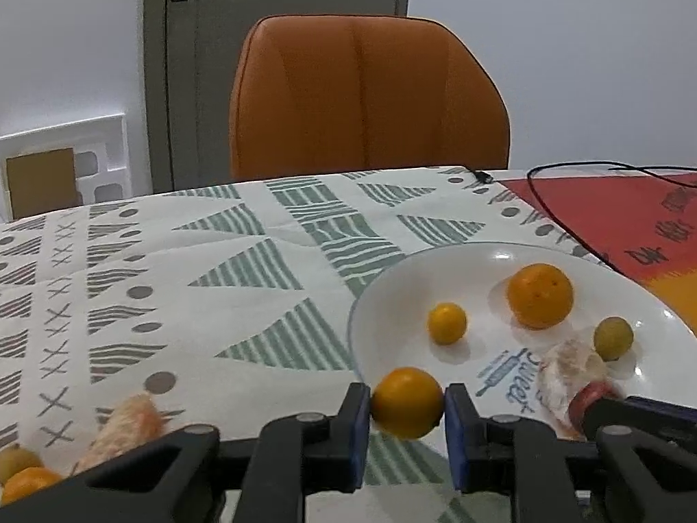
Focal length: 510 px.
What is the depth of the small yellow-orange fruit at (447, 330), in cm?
30.1
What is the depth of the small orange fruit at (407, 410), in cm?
14.2
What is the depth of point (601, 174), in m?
0.656
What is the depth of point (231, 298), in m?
0.319
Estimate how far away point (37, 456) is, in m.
0.179
